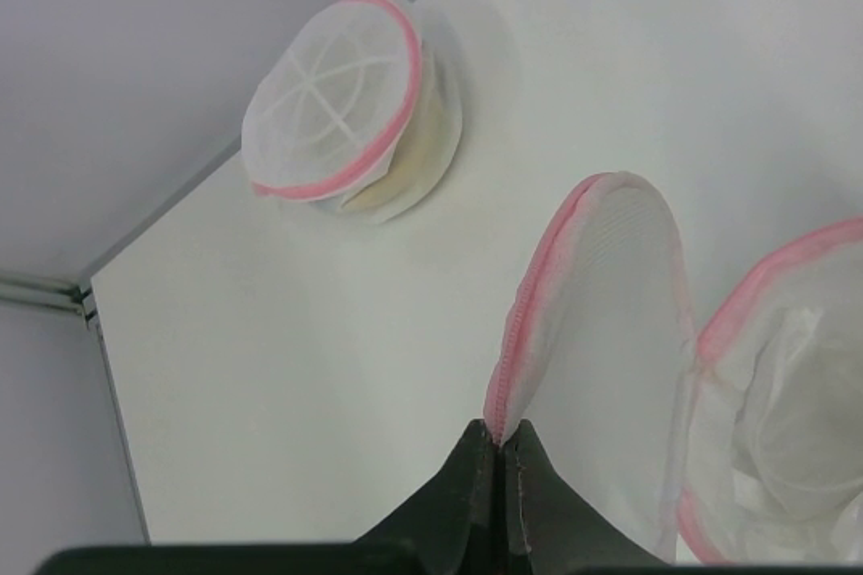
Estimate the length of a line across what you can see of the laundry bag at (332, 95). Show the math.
Actual size ≈ 15.6 cm
Edges: (264, 78), (459, 129)
Size in the image = sqrt((459 - 264)^2 + (129 - 78)^2) = 202 px
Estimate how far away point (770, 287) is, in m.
0.281
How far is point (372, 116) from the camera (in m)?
0.424
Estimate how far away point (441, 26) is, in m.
0.529
